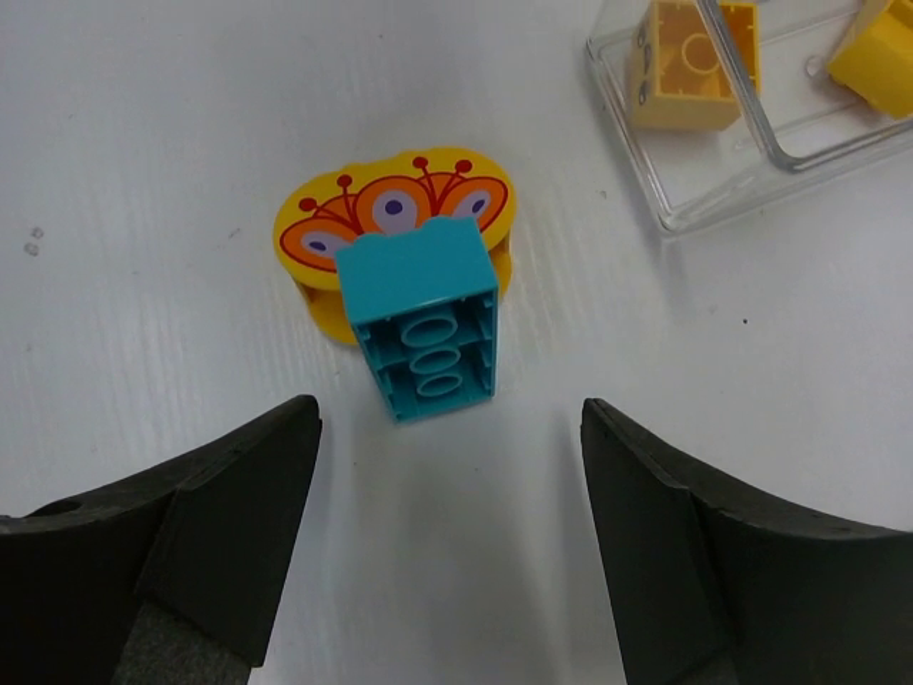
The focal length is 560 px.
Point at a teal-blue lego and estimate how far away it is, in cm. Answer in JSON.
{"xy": [420, 288], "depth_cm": 11.4}
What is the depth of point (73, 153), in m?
0.173
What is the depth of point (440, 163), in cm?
15.1
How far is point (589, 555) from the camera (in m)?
0.175
